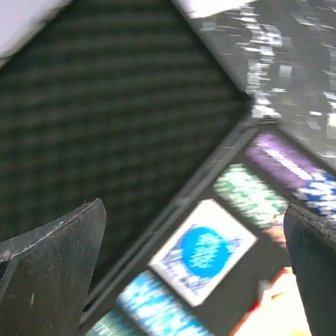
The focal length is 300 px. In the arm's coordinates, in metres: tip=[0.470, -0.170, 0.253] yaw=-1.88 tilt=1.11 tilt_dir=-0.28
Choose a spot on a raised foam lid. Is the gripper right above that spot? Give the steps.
Raised foam lid: pixel (81, 119)
Spot straight below the gripper: (203, 225)
Gap right in the picture ≈ -0.115 m
Gap up in the picture ≈ 0.099 m
Picture right, in the arm's axes = (cos(yaw), sin(yaw)) = (cos(-1.88), sin(-1.88)) = (-0.304, -0.953)
Picture up, in the arm's axes = (-sin(yaw), cos(yaw)) = (0.953, -0.304)
Move = gap right × picture right + gap up × picture up = -0.115 × (-0.304, -0.953) + 0.099 × (0.953, -0.304) = (0.129, 0.079) m
Goal = tip + move = (0.470, -0.170) + (0.129, 0.079) = (0.599, -0.091) m
Distance to move = √(0.129² + 0.079²) = 0.151 m
Lined up (within 0.02 m)? 0.151 ≥ 0.02, so no
